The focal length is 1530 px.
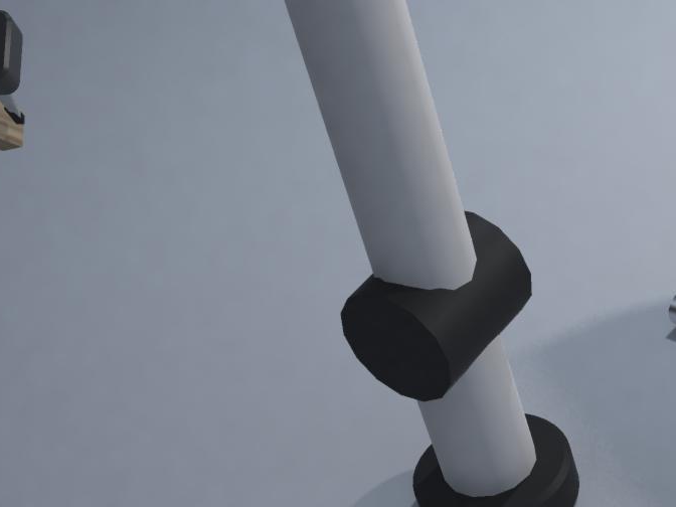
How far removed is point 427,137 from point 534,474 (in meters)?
0.279

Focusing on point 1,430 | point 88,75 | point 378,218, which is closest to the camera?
point 378,218

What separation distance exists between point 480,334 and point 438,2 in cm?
92.0

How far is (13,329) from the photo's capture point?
4.917ft

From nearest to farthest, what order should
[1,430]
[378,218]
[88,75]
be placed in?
[378,218]
[1,430]
[88,75]

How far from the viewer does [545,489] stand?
3.423ft

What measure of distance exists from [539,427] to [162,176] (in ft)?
2.282

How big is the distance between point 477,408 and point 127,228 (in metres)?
0.673

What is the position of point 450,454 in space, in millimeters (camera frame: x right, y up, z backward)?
(76, -137, -1044)

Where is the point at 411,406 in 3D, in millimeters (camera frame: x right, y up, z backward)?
(59, -122, -1216)

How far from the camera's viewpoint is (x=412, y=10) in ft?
5.994

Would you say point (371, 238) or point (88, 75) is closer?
point (371, 238)

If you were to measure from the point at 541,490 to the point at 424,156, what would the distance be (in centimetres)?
27.0

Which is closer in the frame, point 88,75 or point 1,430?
point 1,430

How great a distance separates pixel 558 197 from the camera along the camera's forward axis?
4.592ft

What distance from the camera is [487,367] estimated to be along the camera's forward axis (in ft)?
3.294

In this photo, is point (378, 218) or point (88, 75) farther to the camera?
point (88, 75)

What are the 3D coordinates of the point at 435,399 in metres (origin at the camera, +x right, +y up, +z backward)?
(0.064, -0.097, -1.015)

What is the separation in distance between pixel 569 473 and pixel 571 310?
22.5cm

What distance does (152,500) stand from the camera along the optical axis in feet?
3.994

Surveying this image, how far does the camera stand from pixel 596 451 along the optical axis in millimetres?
1111

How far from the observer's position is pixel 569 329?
1.236 metres

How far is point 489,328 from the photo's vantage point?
982 millimetres
